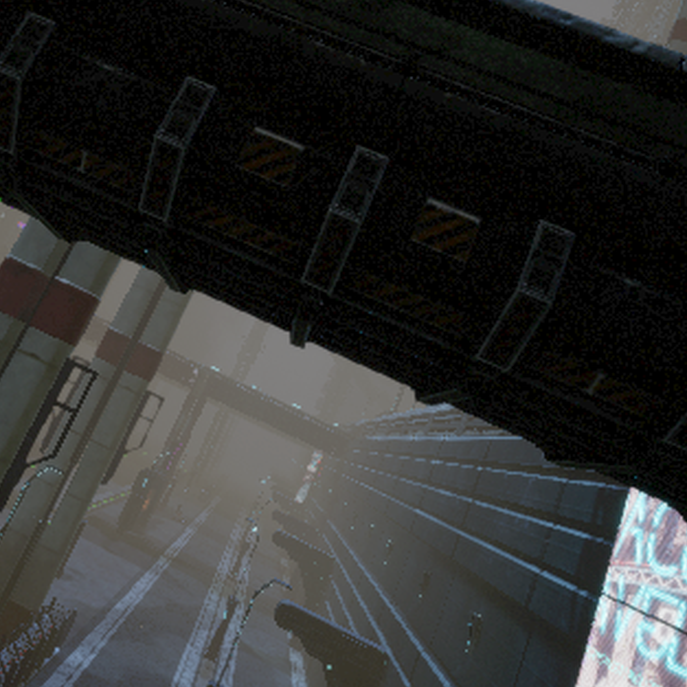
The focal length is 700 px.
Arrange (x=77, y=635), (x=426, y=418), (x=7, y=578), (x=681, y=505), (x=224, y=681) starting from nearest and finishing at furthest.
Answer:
(x=681, y=505), (x=7, y=578), (x=77, y=635), (x=224, y=681), (x=426, y=418)

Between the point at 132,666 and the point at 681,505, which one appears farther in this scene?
the point at 132,666

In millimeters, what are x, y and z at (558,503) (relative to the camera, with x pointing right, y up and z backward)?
(4298, -3068, -16078)

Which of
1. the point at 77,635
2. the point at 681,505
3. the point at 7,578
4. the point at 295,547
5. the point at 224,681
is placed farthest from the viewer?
the point at 295,547

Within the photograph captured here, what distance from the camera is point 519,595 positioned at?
1620cm

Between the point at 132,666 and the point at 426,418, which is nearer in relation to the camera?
the point at 132,666

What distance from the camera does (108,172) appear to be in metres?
5.00

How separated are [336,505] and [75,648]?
91.5 ft

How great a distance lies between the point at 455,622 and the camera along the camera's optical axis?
20.0 metres

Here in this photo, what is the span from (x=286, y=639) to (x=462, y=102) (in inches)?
1628

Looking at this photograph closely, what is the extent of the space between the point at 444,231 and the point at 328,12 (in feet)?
6.10

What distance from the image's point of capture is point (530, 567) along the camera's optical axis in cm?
1626

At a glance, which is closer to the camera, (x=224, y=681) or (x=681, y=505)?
(x=681, y=505)

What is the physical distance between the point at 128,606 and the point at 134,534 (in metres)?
15.5

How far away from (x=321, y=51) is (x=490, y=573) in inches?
617

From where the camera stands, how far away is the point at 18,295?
14087mm

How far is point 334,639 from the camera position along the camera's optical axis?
23850mm

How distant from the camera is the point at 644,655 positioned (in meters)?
11.4

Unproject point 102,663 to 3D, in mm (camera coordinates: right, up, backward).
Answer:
(-8559, -10740, -26014)

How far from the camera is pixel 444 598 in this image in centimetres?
2163

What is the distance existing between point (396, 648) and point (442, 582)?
9.39 feet

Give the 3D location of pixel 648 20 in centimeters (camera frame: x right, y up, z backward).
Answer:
(3360, 3628, -7704)

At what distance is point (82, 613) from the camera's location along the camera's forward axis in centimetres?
2958
